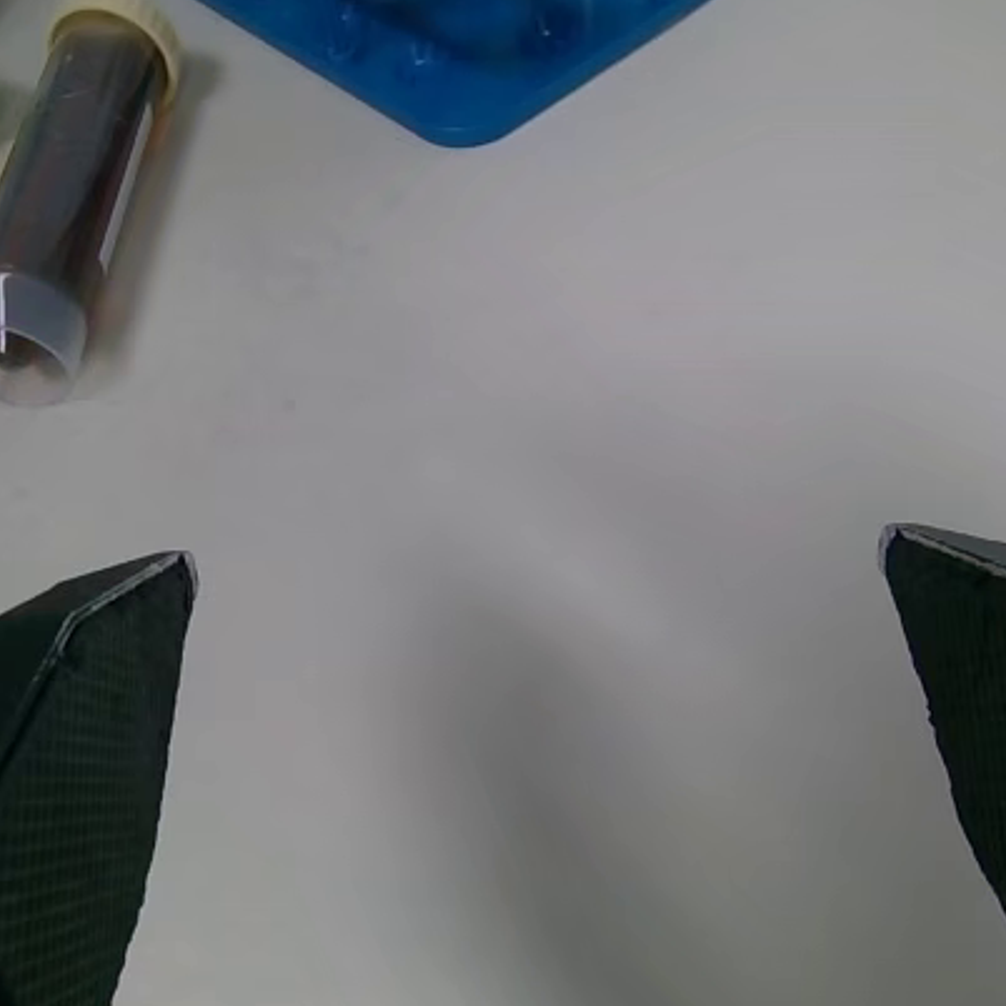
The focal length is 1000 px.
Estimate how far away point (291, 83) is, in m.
0.284
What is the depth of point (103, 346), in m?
0.229
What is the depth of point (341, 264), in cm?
23.8
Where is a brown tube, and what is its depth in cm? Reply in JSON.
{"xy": [71, 191], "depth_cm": 22.5}
